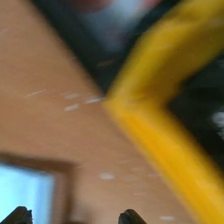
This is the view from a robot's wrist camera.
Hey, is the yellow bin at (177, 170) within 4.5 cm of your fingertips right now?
no
